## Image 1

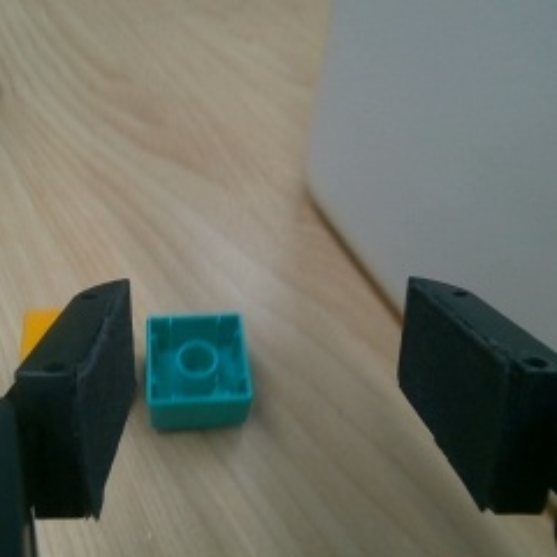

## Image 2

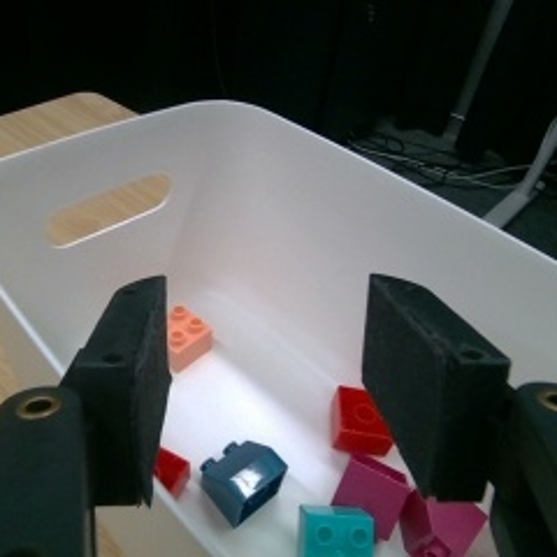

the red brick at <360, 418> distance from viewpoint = 28.2 centimetres
